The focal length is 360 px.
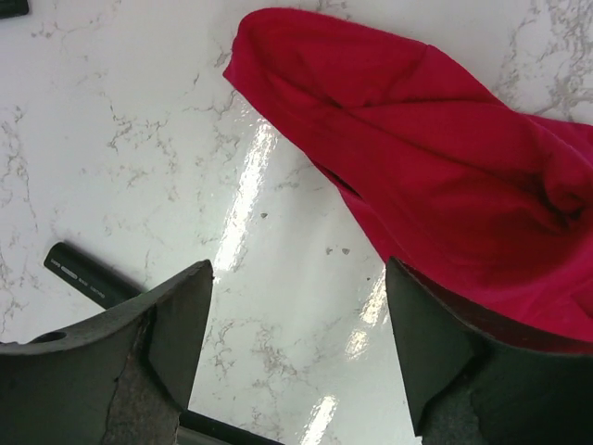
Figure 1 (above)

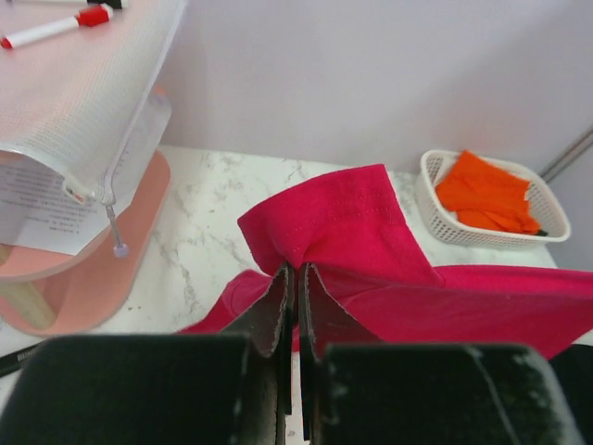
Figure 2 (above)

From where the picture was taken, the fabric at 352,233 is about 155 millimetres away.
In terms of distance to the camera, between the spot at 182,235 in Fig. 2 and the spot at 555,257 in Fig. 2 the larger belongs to the spot at 555,257 in Fig. 2.
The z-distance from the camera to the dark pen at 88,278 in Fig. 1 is 269 millimetres.
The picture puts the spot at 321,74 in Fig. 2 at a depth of 683 millimetres.
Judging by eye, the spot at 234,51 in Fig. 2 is 631 millimetres from the camera.
